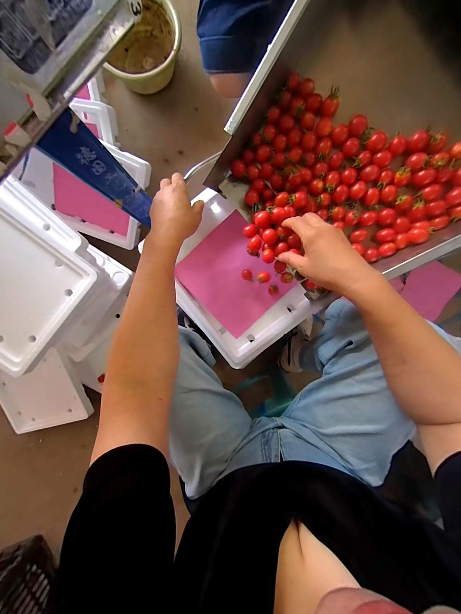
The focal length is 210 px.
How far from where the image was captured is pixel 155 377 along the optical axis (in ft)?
0.85

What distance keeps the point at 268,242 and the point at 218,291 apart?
16.9 cm

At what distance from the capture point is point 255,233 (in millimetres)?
384

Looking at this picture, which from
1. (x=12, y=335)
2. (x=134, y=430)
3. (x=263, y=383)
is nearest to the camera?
(x=134, y=430)

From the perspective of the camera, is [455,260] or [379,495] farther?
[455,260]

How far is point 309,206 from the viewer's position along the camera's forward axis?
0.37 metres

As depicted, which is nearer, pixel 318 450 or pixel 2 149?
pixel 2 149

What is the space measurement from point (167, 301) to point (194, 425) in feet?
0.71

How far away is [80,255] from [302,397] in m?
0.57

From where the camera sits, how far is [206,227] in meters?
0.48

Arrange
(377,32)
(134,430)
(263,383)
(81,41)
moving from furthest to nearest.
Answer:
(263,383) > (377,32) > (134,430) > (81,41)

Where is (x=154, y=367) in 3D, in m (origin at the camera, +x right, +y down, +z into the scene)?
(-0.095, 0.077, 0.263)

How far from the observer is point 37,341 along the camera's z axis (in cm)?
41.0

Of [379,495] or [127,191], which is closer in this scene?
[379,495]

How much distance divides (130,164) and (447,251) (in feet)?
2.26

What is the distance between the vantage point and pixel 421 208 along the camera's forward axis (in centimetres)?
33.0

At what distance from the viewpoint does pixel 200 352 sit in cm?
43.2

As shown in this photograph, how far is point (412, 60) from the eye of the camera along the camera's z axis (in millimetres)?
318

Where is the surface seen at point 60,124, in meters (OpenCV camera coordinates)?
(-0.181, -0.194, 0.222)

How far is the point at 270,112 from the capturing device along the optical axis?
0.34 m

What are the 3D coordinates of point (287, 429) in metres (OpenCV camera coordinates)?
(0.113, 0.244, 0.414)

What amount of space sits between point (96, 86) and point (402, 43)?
71.0 centimetres

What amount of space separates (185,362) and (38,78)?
0.33 m
